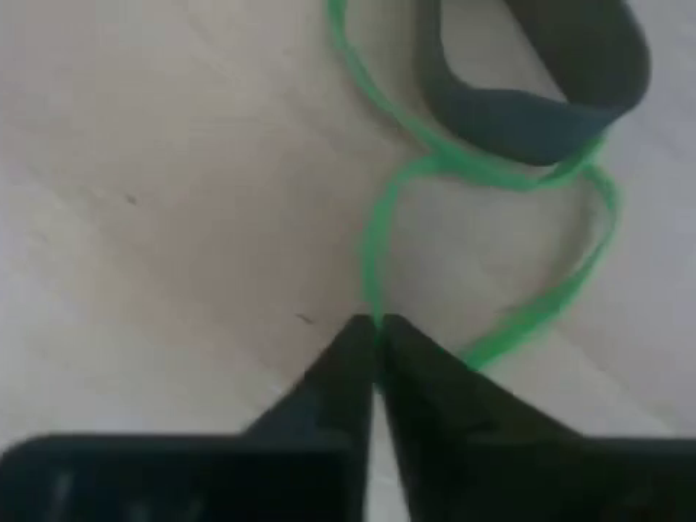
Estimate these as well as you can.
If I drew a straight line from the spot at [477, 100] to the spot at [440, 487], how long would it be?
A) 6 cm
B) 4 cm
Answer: A)
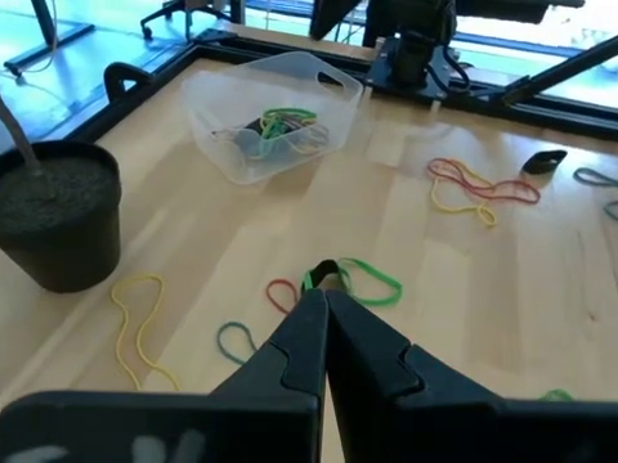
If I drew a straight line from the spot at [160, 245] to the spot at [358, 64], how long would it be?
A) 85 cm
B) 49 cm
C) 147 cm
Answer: B)
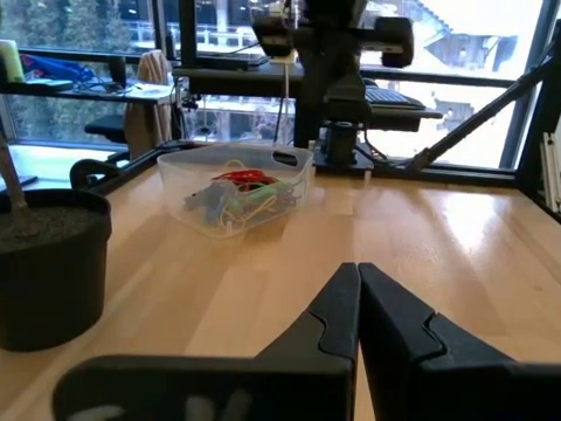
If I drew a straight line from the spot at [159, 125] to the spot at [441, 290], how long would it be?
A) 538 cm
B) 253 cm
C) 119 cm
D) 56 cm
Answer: B)
